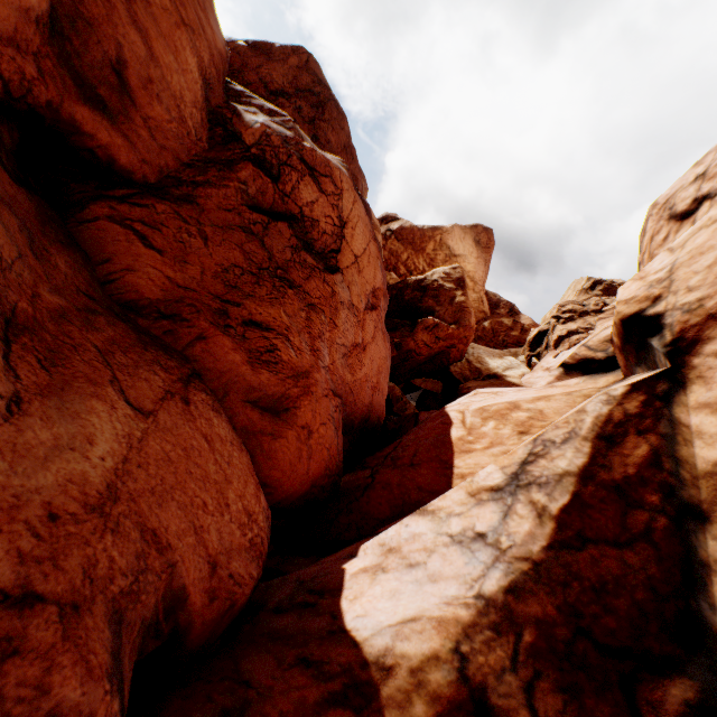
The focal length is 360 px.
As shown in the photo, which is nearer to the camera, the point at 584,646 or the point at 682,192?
the point at 584,646

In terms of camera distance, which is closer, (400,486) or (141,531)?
(141,531)

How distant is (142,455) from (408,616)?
4773 mm

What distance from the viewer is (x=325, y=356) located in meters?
12.5

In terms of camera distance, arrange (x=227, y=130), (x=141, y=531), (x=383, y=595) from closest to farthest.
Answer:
1. (x=141, y=531)
2. (x=383, y=595)
3. (x=227, y=130)

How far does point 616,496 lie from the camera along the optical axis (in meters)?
6.02

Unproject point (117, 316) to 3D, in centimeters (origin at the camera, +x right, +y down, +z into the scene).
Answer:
(-508, -88, 755)

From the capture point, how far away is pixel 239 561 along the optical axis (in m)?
6.23

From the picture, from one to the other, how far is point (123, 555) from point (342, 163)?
1935 centimetres

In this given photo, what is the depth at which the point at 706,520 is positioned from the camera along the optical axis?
216 inches

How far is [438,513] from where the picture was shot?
7289 millimetres

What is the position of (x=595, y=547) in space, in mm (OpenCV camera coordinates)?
(3782, 3013, 5723)

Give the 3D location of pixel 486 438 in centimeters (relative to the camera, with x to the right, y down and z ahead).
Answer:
(415, 259, 1161)

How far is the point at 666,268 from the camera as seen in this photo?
8.03 metres

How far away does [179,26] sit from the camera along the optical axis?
40.0 feet

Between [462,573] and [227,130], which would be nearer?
[462,573]

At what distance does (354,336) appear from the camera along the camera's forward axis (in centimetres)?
1520

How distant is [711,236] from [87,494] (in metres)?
11.5

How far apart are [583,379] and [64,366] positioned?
14682mm

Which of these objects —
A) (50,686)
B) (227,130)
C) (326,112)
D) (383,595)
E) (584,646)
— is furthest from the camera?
(326,112)

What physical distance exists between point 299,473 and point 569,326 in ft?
109

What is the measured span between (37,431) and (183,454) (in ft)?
7.29

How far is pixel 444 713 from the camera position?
4762 millimetres
